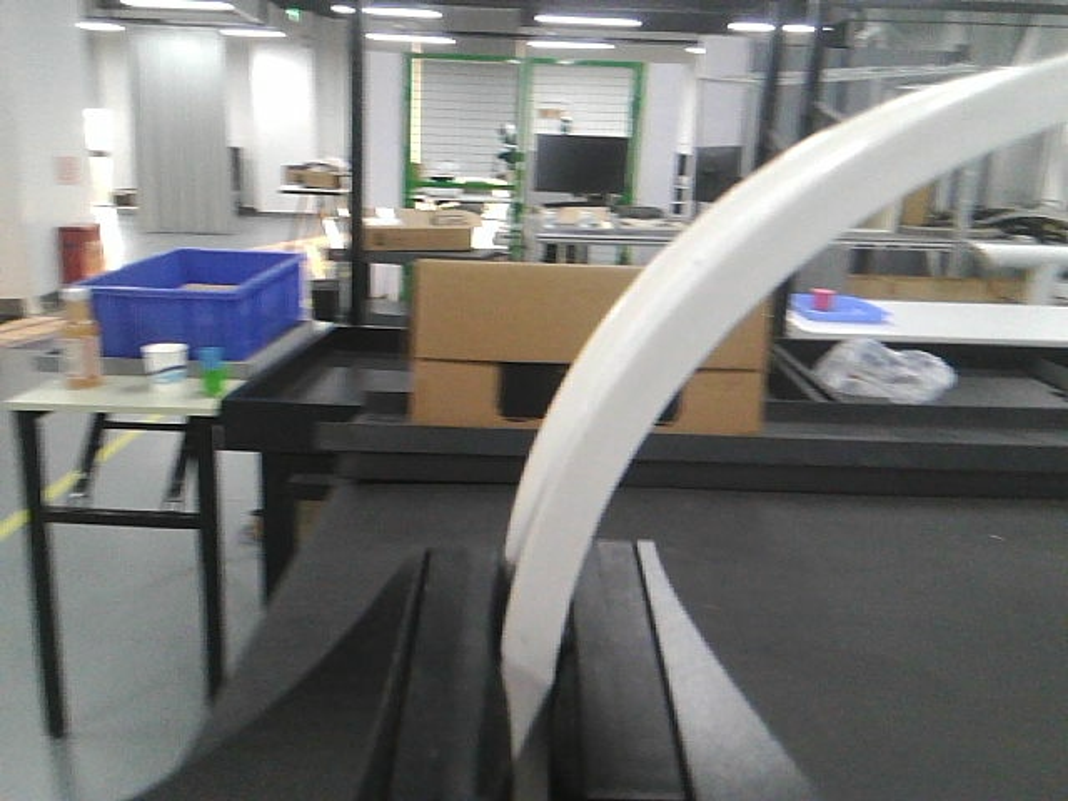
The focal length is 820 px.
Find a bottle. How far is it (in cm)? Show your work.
Pixel: (84, 371)
Opposite edges: (77, 286), (83, 387)
Span in pixels = sqrt((83 - 77)^2 + (387 - 286)^2) = 101 px
True span ≈ 18.7 cm
Depth = focal length * true span / span in pixels = 820 * 18.7 / 101 = 151.8 cm
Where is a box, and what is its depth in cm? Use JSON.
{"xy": [242, 307], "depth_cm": 162.8}
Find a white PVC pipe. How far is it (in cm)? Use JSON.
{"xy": [846, 171], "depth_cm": 8.2}
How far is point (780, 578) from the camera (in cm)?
87.6
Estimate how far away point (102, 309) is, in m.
1.61
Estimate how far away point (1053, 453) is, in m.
1.07
